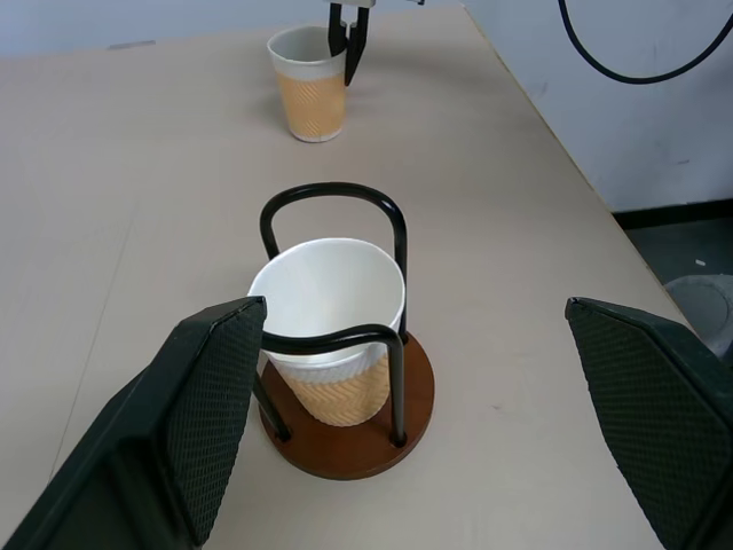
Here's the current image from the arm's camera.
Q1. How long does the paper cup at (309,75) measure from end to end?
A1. The maximum extent of the paper cup at (309,75) is roughly 109 mm.

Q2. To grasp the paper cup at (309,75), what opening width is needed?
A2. The paper cup at (309,75) measures 58 mm across.

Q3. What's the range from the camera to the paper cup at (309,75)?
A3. In this image, the depth of the paper cup at (309,75) is roughly 375 mm.

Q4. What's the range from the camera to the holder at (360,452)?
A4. The scene depth at the holder at (360,452) is 231 mm.

